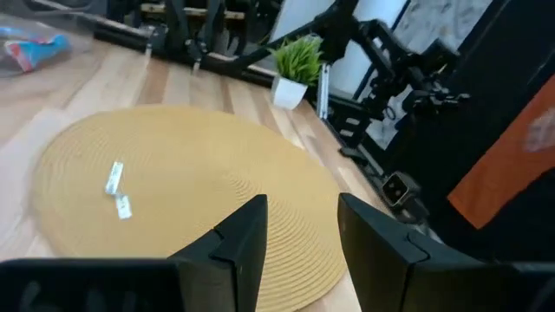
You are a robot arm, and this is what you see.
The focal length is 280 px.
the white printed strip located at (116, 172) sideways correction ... left 18.5 centimetres
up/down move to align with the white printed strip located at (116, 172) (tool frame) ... down 6.0 centimetres
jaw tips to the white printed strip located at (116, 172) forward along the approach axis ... 17.9 centimetres
